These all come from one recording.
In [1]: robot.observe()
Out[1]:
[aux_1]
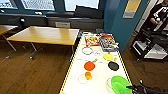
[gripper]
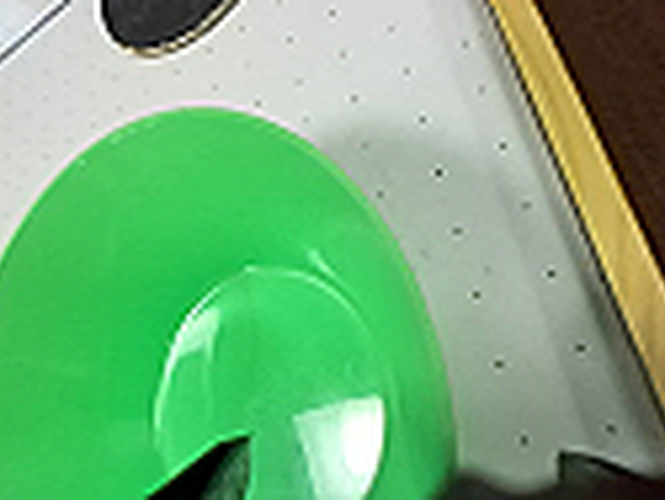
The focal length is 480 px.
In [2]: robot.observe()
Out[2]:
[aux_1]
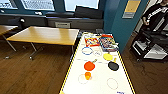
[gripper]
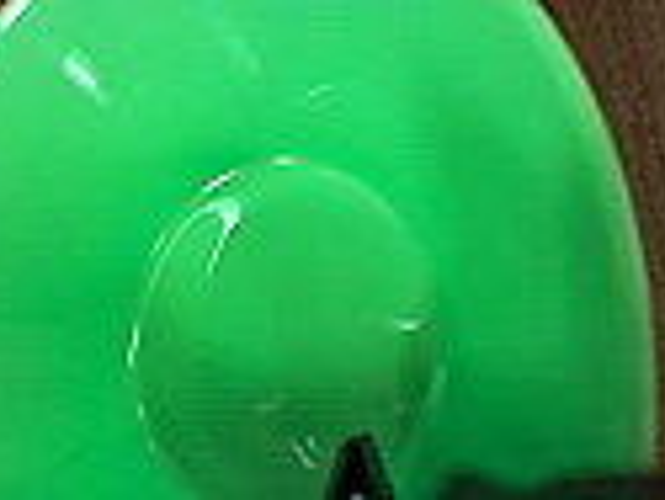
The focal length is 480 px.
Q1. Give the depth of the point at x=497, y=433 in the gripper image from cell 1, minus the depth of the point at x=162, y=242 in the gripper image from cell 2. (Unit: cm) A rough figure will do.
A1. -5

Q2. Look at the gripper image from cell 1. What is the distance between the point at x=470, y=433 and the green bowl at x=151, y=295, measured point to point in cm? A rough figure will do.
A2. 14

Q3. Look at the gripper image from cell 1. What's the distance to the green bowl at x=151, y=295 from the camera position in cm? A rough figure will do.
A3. 21

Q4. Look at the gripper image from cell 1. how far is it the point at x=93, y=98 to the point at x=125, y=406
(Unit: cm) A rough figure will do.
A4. 20

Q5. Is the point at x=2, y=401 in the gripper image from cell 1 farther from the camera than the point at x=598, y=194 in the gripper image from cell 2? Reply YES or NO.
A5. YES

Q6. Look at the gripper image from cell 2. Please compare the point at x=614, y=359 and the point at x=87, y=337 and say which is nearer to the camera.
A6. point at x=614, y=359

